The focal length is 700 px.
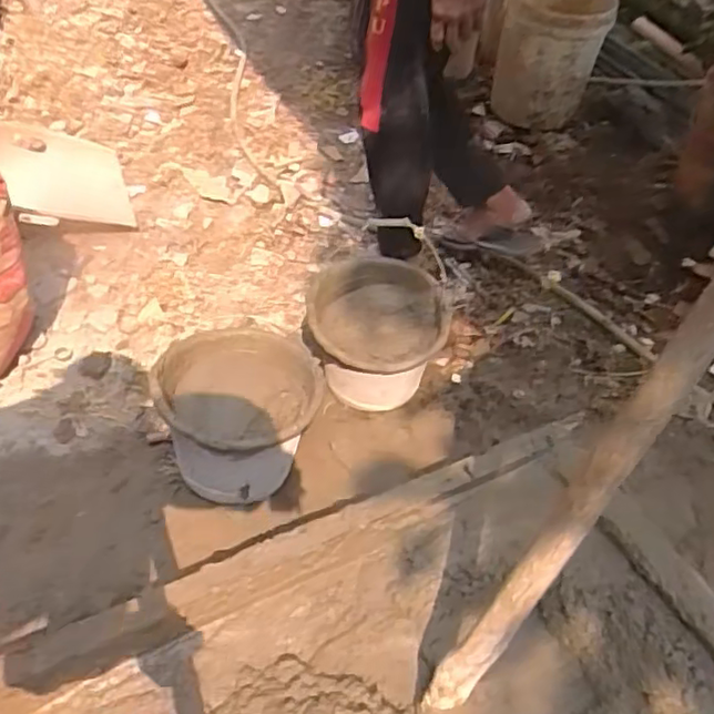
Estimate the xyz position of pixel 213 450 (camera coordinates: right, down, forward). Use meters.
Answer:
(-0.212, 0.138, 1.032)

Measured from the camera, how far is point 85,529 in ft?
3.710

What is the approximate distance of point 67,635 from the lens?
0.862 meters

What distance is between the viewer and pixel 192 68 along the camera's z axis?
220.8cm

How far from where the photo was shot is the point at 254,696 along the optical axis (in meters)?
0.882

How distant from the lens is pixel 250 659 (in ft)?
3.058

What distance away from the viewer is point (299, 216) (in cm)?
177.4

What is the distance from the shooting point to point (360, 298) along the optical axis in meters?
1.357

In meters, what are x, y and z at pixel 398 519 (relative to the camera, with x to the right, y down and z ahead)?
(0.062, 0.241, 1.039)

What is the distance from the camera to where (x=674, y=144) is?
6.677 feet

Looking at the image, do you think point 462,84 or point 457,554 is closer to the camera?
point 457,554

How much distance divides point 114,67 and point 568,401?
1.743 m

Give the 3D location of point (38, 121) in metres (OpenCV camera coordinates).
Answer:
(-0.891, -0.658, 1.958)

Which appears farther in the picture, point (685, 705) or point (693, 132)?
point (693, 132)

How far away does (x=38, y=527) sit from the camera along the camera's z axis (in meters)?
1.132

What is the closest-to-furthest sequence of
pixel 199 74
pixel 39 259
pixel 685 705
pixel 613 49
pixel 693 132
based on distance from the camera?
pixel 685 705 < pixel 39 259 < pixel 693 132 < pixel 199 74 < pixel 613 49

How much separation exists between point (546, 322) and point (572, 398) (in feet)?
0.702

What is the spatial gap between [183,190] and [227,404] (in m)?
0.931

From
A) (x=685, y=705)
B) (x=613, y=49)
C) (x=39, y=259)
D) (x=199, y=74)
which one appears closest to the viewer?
(x=685, y=705)

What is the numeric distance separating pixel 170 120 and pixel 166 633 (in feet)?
5.216

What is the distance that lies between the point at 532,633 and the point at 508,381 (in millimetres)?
564

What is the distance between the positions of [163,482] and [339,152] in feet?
3.881

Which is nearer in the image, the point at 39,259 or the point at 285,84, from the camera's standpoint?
the point at 39,259
